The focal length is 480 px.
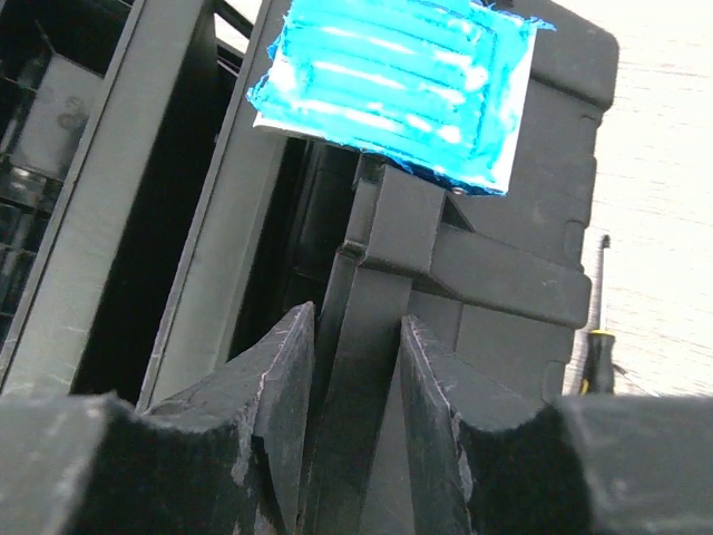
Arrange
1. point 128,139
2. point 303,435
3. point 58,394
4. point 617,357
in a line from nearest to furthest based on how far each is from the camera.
point 303,435, point 58,394, point 128,139, point 617,357

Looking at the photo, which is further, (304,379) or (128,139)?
(128,139)

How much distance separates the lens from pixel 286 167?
0.203m

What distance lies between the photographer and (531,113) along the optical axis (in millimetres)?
197

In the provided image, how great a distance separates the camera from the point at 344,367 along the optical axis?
0.463 feet

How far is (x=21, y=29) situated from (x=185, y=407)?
1.162 feet

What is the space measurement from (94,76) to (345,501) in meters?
0.364

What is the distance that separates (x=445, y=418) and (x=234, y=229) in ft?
0.438

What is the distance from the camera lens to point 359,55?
0.473 feet

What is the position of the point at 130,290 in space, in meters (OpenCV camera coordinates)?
(-0.099, 0.010, 0.212)

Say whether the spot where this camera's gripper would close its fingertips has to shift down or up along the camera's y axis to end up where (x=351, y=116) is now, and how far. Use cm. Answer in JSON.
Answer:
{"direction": "up", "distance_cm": 6.2}

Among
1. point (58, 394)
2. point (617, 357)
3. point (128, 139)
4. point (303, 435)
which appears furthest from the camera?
point (617, 357)

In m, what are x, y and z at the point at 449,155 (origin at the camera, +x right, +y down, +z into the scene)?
(0.028, -0.034, 0.146)

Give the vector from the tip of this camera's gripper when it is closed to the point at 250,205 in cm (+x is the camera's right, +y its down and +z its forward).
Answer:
(-4.2, -4.2, 4.1)

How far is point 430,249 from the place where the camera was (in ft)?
0.479

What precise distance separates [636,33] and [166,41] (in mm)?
371

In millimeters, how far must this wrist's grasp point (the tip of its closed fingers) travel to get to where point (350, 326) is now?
8

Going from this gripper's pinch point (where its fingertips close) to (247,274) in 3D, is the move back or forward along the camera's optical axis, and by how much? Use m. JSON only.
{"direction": "forward", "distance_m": 0.036}

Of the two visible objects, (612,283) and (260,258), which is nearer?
(260,258)

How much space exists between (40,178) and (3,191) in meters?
0.023

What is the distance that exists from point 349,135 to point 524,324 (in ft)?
0.327

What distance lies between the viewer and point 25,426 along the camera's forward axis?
33mm

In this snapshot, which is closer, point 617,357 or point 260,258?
point 260,258

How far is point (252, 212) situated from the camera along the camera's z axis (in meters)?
0.191

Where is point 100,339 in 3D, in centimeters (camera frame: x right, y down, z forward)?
(-10.3, 2.9, 19.4)

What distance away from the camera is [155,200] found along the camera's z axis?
0.219m

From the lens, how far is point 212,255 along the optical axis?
0.604 feet
